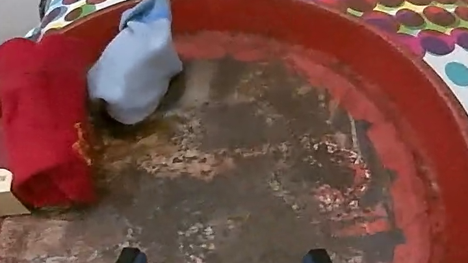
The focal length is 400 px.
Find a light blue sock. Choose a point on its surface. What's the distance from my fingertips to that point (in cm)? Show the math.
Where the fingertips would meet: pixel (222, 254), depth ≈ 13.1 cm
Light blue sock: pixel (138, 63), depth ≈ 22.7 cm
Ahead = object depth - fingertip depth = 22.7 - 13.1 = 9.6 cm
Right of the fingertips ≈ -5.0 cm
Down from the fingertips ≈ -8.6 cm
Total distance = √(ahead² + right² + down²) = √(9.6² + (-5.0)² + (-8.6)²) = 13.8 cm
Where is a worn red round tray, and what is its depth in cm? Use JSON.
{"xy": [300, 131], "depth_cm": 23.8}
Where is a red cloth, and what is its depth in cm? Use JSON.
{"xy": [40, 78], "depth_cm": 20.0}
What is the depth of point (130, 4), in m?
0.281
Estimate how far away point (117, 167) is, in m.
0.239
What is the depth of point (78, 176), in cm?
20.4
